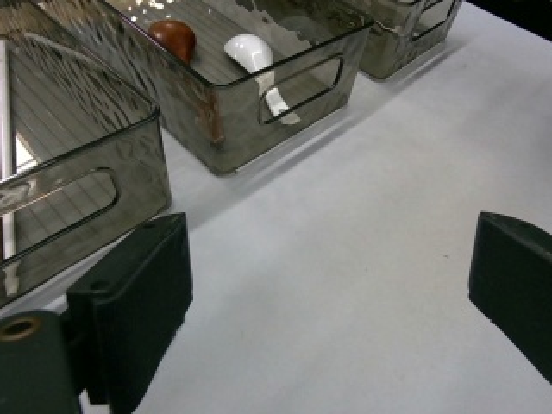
Query: Ranking point column 238, row 207 and point column 268, row 356 by distance from the camera, which comes out farther?
Result: point column 238, row 207
Query: Which one is closer up, point column 156, row 345 or point column 475, row 314?
Result: point column 156, row 345
Query: In this picture, how far from the camera is point column 356, row 19? I need it in mm. A rough figure will do. Digits only.
Result: 288
